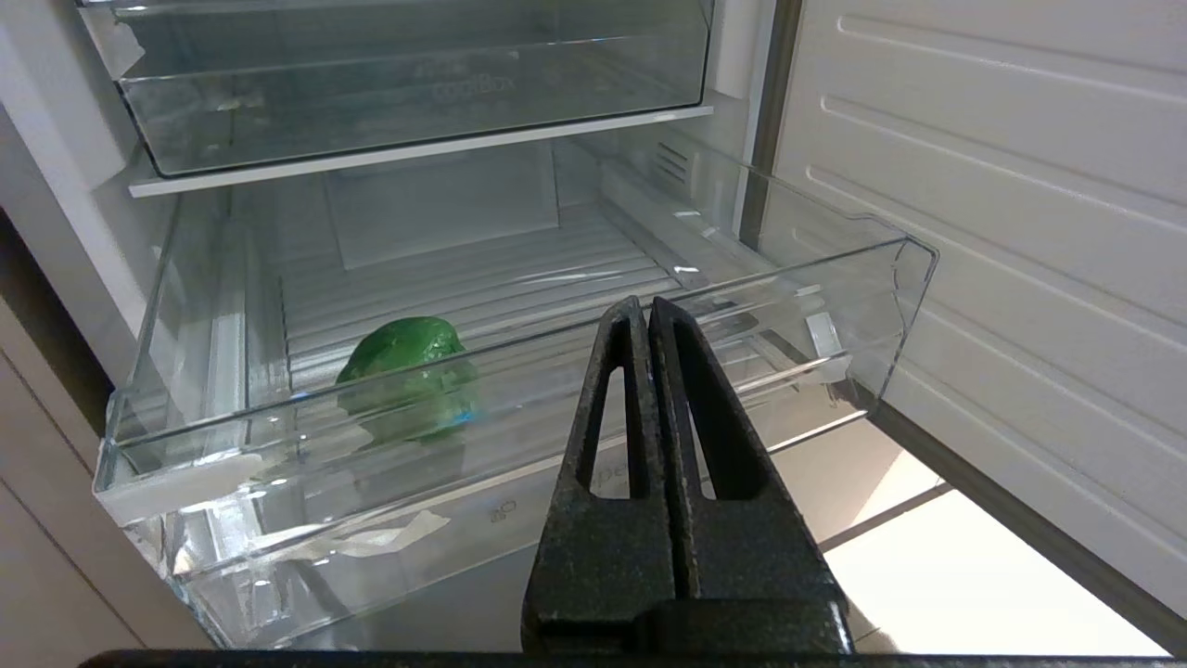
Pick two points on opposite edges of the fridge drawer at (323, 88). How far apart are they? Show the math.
True size ≈ 38.1 cm
Edge pixels: (119, 88), (702, 88)
Size in pixels = 702 - 119 = 583 px
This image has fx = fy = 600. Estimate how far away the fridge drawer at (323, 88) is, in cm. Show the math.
Depth = focal length * true size / size in pixels = 600 * 38.1 / 583 = 39.2 cm
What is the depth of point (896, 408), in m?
0.428
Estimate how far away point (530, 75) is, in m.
0.435
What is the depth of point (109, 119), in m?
0.338
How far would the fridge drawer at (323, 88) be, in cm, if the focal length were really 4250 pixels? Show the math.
Depth = focal length * true size / size in pixels = 4250 * 38.1 / 583 = 277.7 cm
